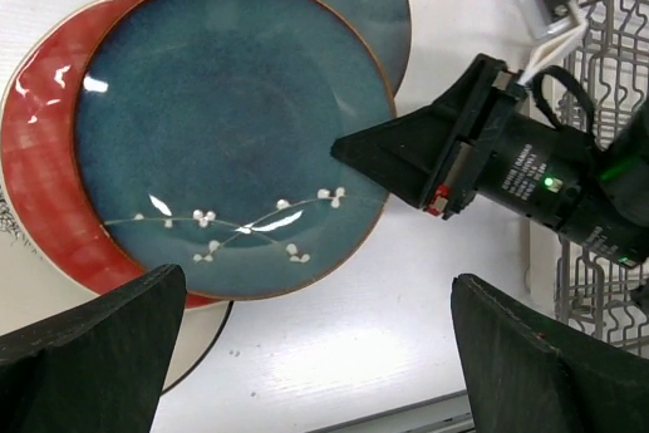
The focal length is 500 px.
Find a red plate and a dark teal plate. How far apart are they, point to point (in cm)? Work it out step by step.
Red plate: pixel (40, 181), depth ≈ 31.0 cm
Dark teal plate: pixel (219, 94), depth ≈ 34.4 cm
Offset across the image ≈ 12.3 cm
Depth offset = 34.4 - 31.0 = 3.4 cm
Distance = √(offset across the image² + depth offset²) = √(12.3² + 3.4²) = 12.8 cm
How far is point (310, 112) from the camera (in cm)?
35.6
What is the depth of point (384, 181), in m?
0.333
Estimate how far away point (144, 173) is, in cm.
33.1
